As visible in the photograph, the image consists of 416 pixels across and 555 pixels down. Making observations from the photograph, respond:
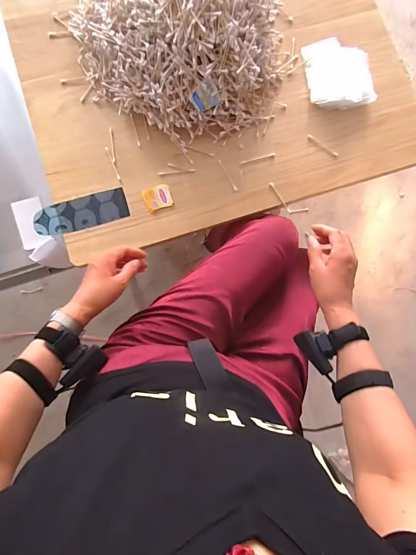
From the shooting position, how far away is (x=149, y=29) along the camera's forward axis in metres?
0.557

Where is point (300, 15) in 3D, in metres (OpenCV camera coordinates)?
(0.207, -0.584, 0.707)

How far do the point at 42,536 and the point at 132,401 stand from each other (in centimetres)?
11.5

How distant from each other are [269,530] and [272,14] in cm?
89.5

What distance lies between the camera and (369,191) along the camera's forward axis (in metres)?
1.286

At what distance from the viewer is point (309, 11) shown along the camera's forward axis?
0.710m

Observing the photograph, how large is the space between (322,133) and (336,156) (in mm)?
63

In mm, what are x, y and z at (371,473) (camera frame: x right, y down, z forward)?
(198, 237, 382)

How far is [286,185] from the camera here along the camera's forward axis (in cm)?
65.6

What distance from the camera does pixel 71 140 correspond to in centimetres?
63.1

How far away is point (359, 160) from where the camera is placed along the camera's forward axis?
678 millimetres

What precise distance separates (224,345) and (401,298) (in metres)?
0.992

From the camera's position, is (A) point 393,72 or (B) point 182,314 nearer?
(B) point 182,314

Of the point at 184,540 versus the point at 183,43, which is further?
the point at 183,43

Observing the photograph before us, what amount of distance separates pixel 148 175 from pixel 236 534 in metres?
0.587

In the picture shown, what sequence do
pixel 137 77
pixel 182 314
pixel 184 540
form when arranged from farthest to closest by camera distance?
pixel 137 77 → pixel 182 314 → pixel 184 540

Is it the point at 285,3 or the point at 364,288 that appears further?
the point at 364,288

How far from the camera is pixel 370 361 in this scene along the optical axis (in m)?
0.440

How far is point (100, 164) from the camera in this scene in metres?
0.630

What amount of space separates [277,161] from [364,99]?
0.232 m

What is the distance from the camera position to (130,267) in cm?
53.3

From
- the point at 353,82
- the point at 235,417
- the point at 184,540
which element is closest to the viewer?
the point at 184,540

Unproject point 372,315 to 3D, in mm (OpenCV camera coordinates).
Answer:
(626, 146, 1208)
